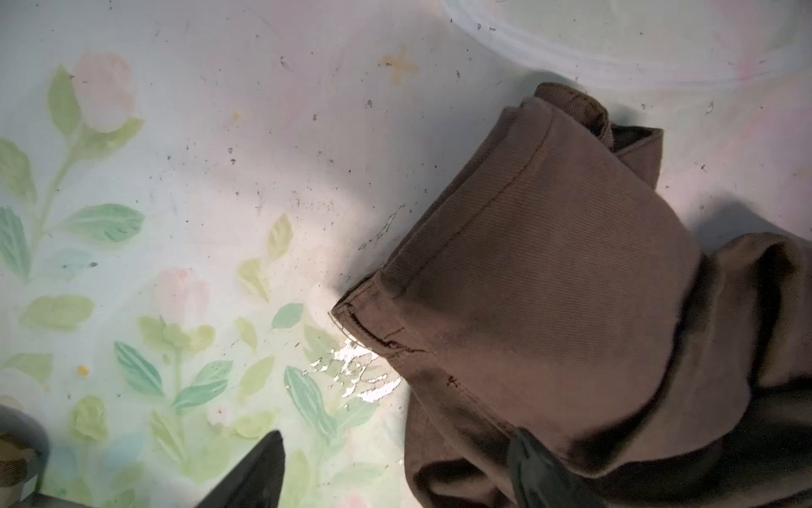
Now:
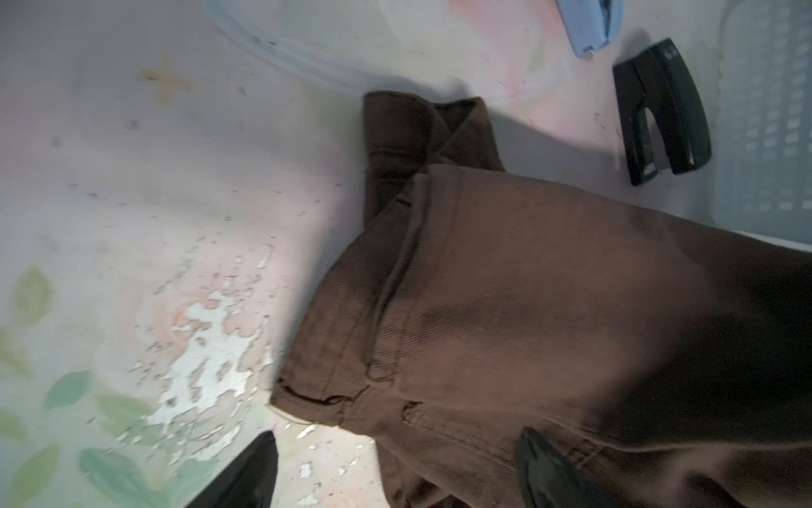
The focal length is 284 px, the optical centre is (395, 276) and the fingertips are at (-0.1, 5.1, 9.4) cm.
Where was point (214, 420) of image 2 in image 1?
[381, 368]
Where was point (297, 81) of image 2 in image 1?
[508, 64]
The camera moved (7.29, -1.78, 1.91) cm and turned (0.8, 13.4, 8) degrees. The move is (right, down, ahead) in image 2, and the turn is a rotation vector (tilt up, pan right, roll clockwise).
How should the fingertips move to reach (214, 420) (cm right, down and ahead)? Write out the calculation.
Match in image 1: (381, 368)
Lens distortion: small
Corrected for the turn = (381, 368) rotated by (-0.8, -13.4, -8) degrees = (326, 382)
Parallax in x = 326 − 214 = 112 px
Pixels from centre = 326 − 395 = -69 px
Depth = (focal length × move right − pixels from centre × move ahead) ÷ parallax = (284 × 7.29 − (-69) × 1.91) ÷ 112 = (2070.36 − (-131.79)) ÷ 112 = 2202.15 ÷ 112 = 19.7 cm
Right of the camera ≈ -12.6 cm
Down from the camera ≈ 9.2 cm
Offset = (right, down, depth) − fingertips = (-12.6, 9.2, 19.7) − (-0.1, 5.1, 9.4) = (-12.5, 4.1, 10.3) cm
Would closing now pinch that exact spot? no
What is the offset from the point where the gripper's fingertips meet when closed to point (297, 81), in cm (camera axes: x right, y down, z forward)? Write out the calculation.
Match in image 1: (508, 64)
Lens distortion: small
Corrected for the turn = (508, 64) rotated by (-0.8, -13.4, -8) degrees = (408, 72)
Parallax in x = 408 − 297 = 111 px
Pixels from centre = 408 − 395 = 13 px
Depth = (focal length × move right − pixels from centre × move ahead) ÷ parallax = (284 × 7.29 − 13 × 1.91) ÷ 111 = (2070.36 − 24.83) ÷ 111 = 2045.53 ÷ 111 = 18.4 cm
Right of the camera ≈ -6.4 cm
Down from the camera ≈ -11.8 cm
Offset = (right, down, depth) − fingertips = (-6.4, -11.8, 18.4) − (-0.1, 5.1, 9.4) = (-6.3, -16.9, 9.0) cm
Would closing now pinch that exact spot? no
